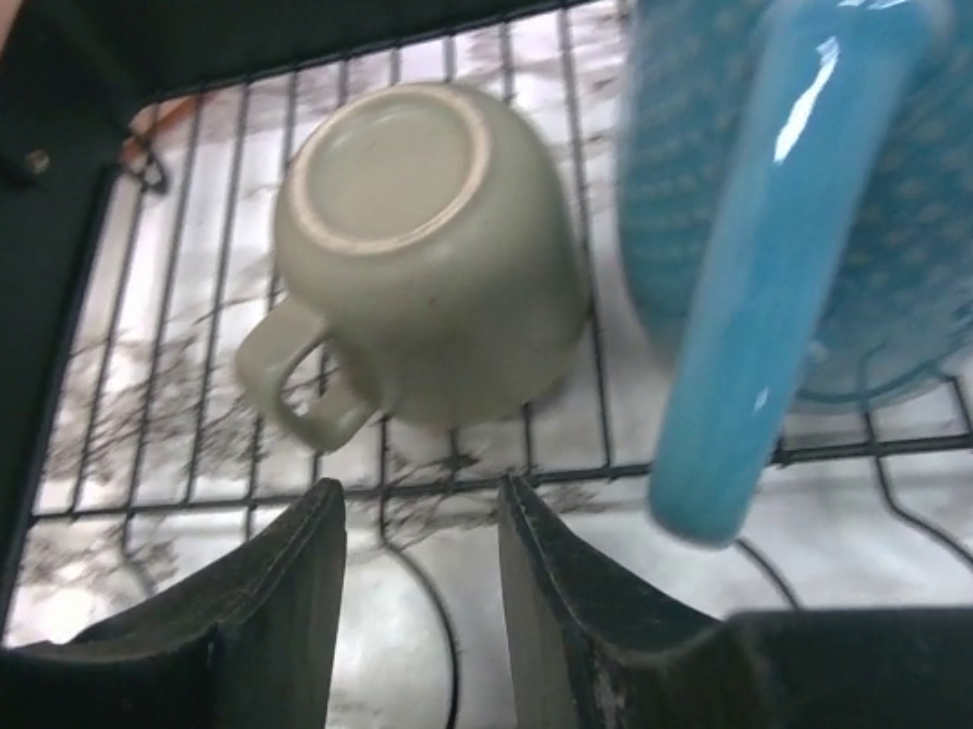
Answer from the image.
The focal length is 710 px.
- Which way is the blue dotted mug at pixel column 805, row 181 from the fingertips, left or right, and how far, in cm? Positive means right.
= +4.2
- How much more forward travel do the fingers need to be level with the olive mug at pixel column 427, row 263, in cm?
= 1.9
